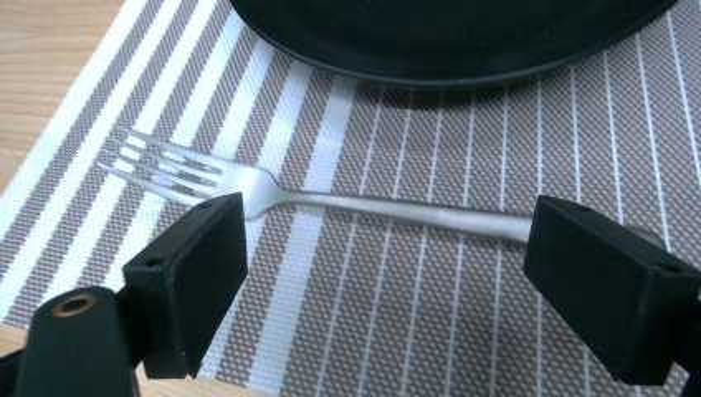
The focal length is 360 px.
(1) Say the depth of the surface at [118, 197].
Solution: From where the picture was taken, the surface at [118, 197] is about 15.3 cm away.
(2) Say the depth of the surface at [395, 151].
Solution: From where the picture was taken, the surface at [395, 151] is about 14.3 cm away.
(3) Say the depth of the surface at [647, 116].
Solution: From where the picture was taken, the surface at [647, 116] is about 13.4 cm away.
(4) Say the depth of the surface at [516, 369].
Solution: From where the picture was taken, the surface at [516, 369] is about 10.6 cm away.
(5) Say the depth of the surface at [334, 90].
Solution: From where the picture was taken, the surface at [334, 90] is about 16.1 cm away.
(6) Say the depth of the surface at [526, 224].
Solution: From where the picture was taken, the surface at [526, 224] is about 11.9 cm away.
